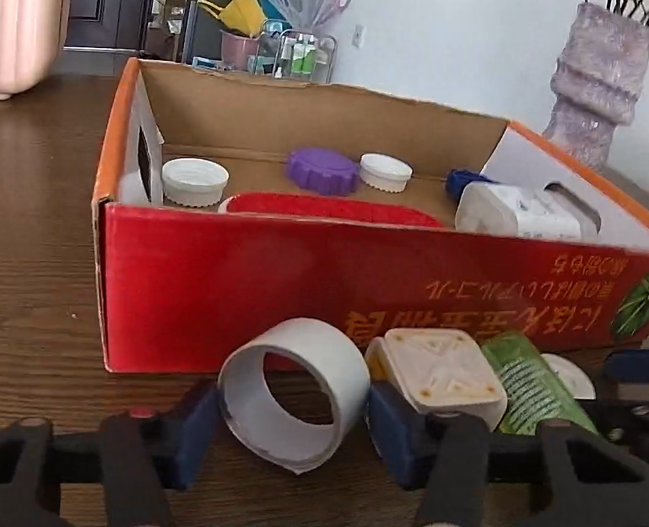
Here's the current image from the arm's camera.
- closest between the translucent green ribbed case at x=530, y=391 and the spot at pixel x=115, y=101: translucent green ribbed case at x=530, y=391
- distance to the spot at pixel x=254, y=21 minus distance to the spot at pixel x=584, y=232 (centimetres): 198.7
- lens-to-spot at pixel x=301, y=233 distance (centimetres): 15.6
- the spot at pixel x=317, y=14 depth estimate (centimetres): 220.7
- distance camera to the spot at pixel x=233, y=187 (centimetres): 32.2
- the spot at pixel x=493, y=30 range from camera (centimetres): 113.8
